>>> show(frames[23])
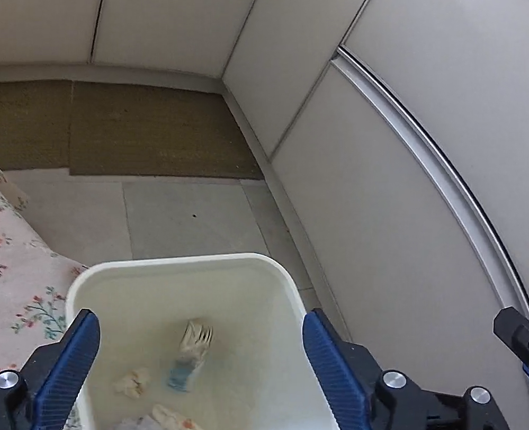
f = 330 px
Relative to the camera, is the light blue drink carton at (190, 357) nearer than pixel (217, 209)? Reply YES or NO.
YES
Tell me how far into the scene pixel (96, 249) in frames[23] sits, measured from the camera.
53.8 centimetres
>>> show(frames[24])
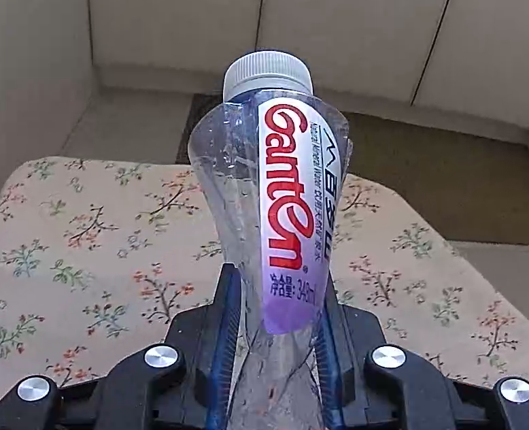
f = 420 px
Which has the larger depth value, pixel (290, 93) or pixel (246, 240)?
pixel (290, 93)
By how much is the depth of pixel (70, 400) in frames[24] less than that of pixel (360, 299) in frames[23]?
47.9 centimetres
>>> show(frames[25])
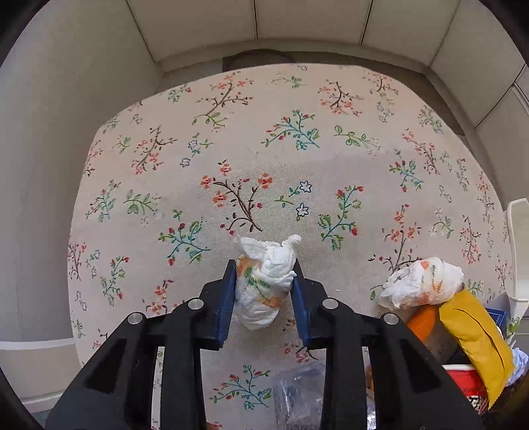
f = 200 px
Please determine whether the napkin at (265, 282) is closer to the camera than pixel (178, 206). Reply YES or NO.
YES
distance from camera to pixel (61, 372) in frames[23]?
6.5 centimetres
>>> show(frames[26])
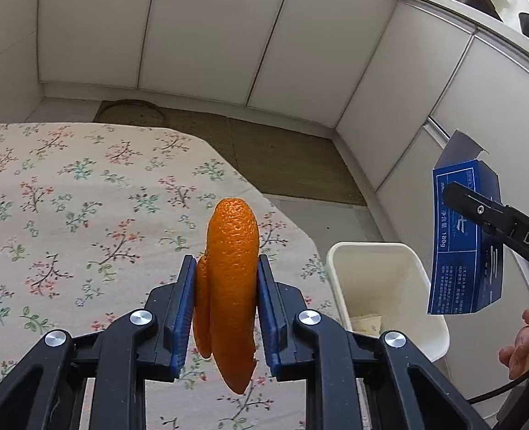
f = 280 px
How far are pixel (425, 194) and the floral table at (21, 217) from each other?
89.8 centimetres
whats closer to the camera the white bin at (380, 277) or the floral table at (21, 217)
the floral table
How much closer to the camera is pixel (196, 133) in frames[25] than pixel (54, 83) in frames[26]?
57.9 centimetres
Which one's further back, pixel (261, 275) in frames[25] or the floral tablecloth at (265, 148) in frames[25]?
the floral tablecloth at (265, 148) in frames[25]
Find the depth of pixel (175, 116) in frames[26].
96.0 centimetres
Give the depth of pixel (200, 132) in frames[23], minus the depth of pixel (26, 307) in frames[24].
55.8 centimetres
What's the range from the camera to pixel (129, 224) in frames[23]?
60.5 centimetres
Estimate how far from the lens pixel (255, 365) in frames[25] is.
12.4 centimetres
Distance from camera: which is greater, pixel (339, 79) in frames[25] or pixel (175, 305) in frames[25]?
pixel (339, 79) in frames[25]
